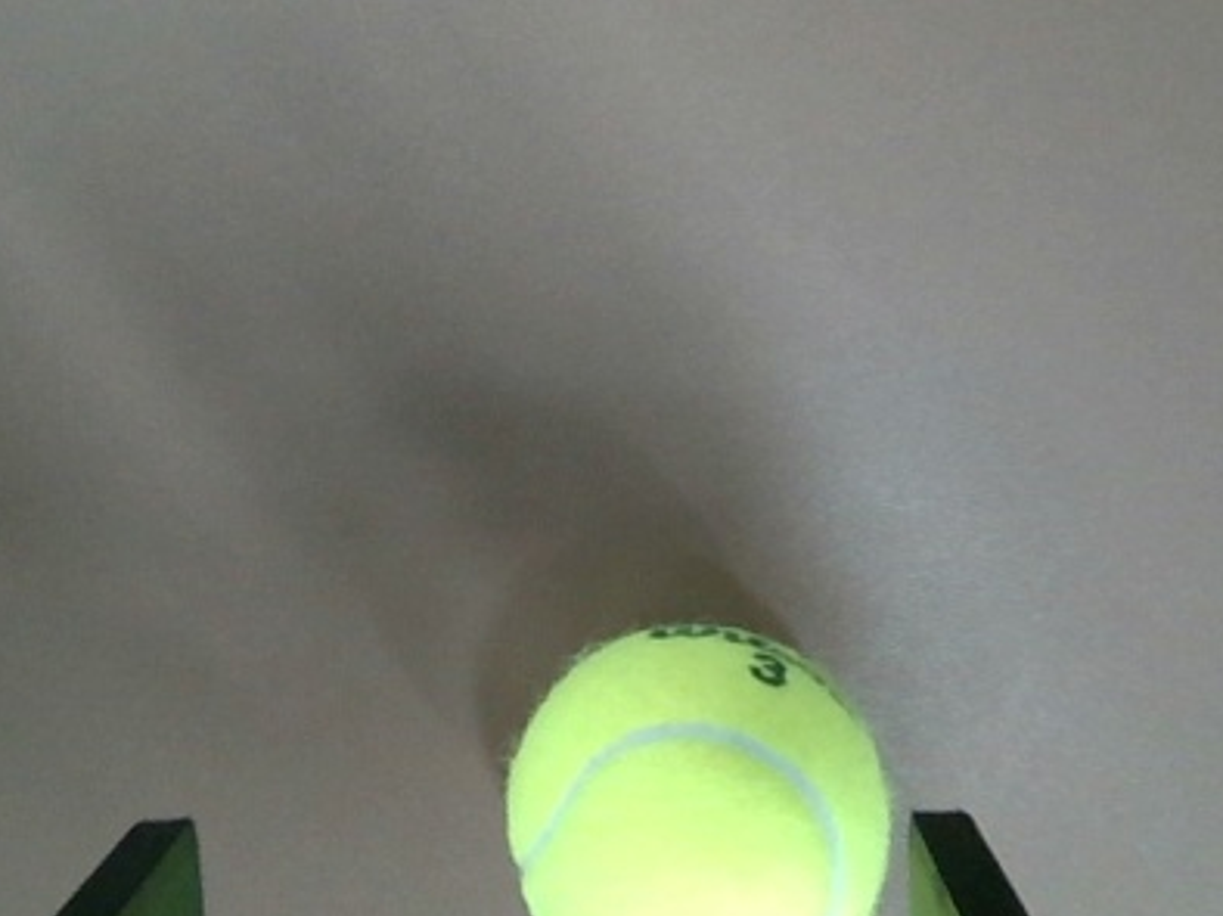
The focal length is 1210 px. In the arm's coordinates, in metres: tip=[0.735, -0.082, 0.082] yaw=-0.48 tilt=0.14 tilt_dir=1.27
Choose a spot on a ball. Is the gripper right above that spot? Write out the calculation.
Ball: pixel (699, 818)
Where the gripper would land: (569, 781)
Error right in the image ≈ 0.021 m
Error up in the image ≈ -0.003 m
Image right, in the arm's axes = (cos(yaw), sin(yaw)) = (cos(-0.48), sin(-0.48)) = (0.887, -0.462)
Image up, in the arm's axes = (-sin(yaw), cos(yaw)) = (0.462, 0.887)
Move = error right × image right + error up × image up = 0.021 × (0.887, -0.462) + (-0.003) × (0.462, 0.887) = (0.017, -0.012) m
New position = tip + move = (0.735, -0.082) + (0.017, -0.012) = (0.752, -0.094) m
Distance to move = √(0.017² + (-0.012)²) = 0.021 m
Lined up (within 0.02 m)? 0.021 ≥ 0.02, so no
